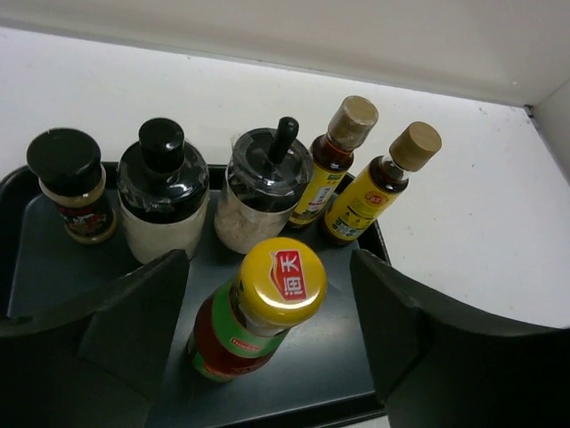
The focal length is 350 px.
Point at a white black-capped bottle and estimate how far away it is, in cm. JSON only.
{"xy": [163, 180], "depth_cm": 21.6}
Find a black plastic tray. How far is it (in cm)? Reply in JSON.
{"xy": [315, 383], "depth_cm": 29.4}
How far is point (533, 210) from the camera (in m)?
0.485
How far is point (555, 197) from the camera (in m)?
0.516
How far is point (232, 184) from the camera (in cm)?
25.3
